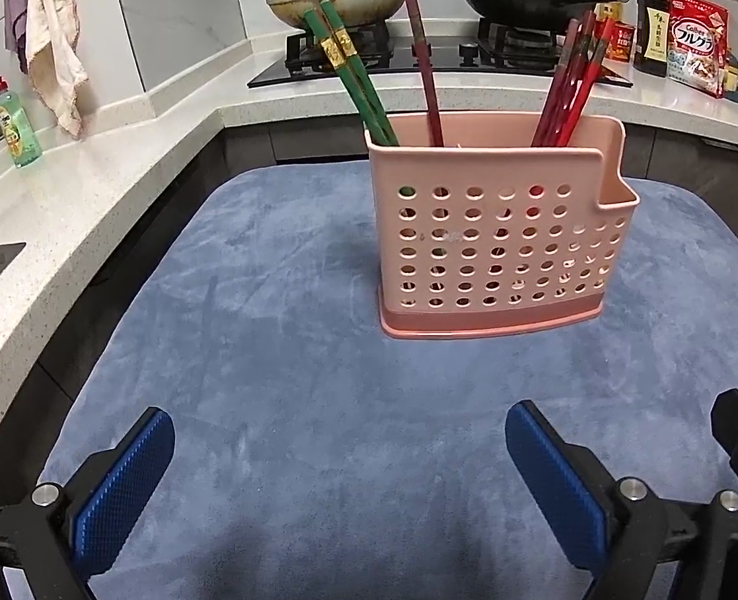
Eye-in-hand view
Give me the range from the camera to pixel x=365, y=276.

34.6 centimeters.

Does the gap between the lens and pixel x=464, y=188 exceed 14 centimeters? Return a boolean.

True

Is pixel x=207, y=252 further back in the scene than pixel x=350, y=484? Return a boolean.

True

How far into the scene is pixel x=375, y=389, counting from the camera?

26.5 centimeters.

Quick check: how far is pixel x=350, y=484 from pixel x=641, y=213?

43.0 centimeters.

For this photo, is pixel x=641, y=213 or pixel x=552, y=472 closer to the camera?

Pixel x=552, y=472.

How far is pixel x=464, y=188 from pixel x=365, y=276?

15.1 centimeters.

